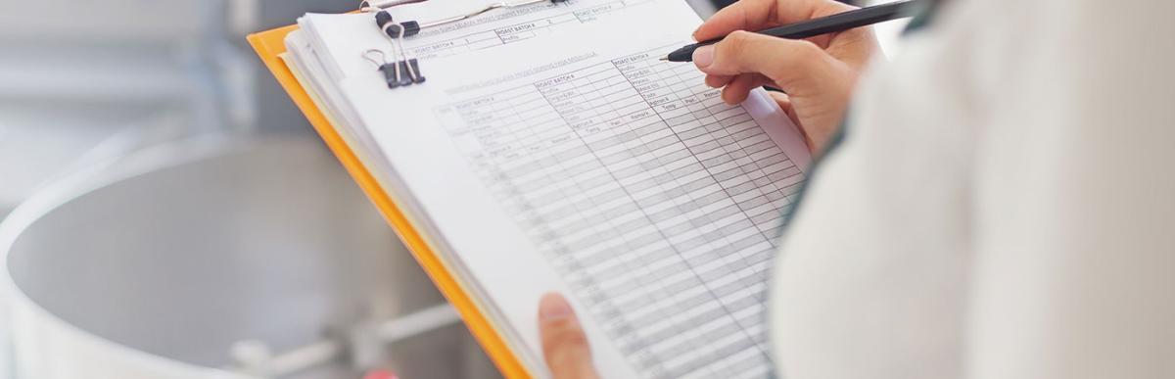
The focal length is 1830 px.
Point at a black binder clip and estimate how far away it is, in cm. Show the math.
Position in the image: (401, 60)
Edge pixels: (381, 10), (405, 85)
Size in pixels = sqrt((405 - 381)^2 + (85 - 10)^2) = 79 px
Actual size ≈ 3.7 cm
Depth = focal length * actual size / size in pixels = 1830 * 3.7 / 79 = 85.7 cm
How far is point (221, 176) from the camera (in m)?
1.13
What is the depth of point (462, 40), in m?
0.89
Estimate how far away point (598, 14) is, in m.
0.92
